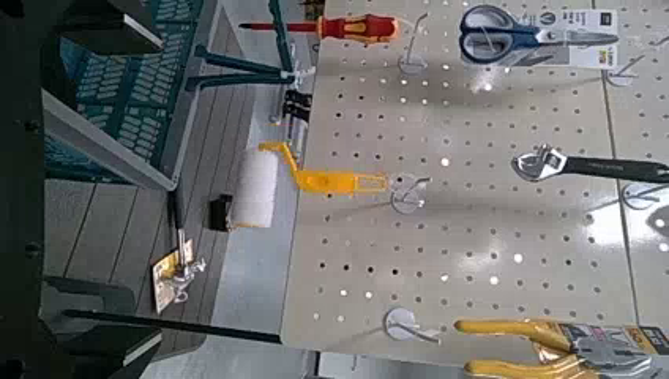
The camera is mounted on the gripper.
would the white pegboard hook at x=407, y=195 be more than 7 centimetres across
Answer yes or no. No
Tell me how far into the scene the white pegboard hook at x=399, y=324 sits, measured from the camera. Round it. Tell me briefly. Depth: 38 centimetres.
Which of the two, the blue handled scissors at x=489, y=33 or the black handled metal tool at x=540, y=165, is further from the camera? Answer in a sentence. The blue handled scissors are the more distant one.
